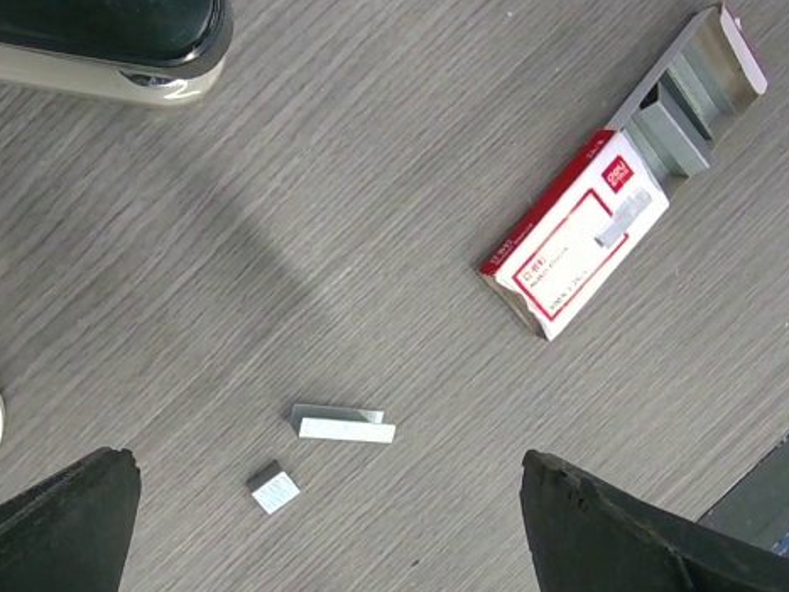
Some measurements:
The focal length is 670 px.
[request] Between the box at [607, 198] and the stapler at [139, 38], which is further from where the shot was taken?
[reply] box
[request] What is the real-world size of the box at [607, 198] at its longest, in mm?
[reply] 124
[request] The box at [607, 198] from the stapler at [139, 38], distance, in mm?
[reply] 170
